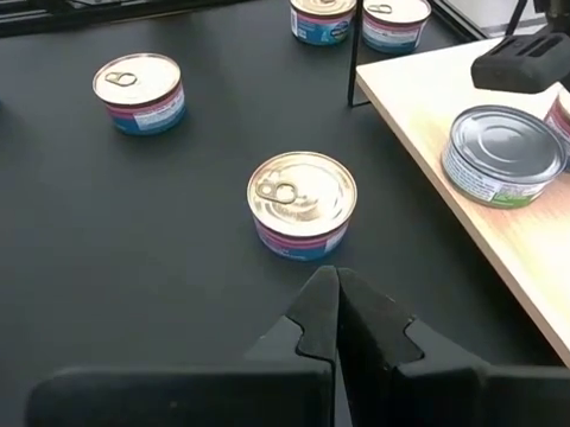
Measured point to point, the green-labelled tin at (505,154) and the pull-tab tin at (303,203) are sixteen centimetres apart.
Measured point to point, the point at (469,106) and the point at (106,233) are thirty-five centimetres apart.
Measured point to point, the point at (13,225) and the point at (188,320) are nineteen centimetres apart.
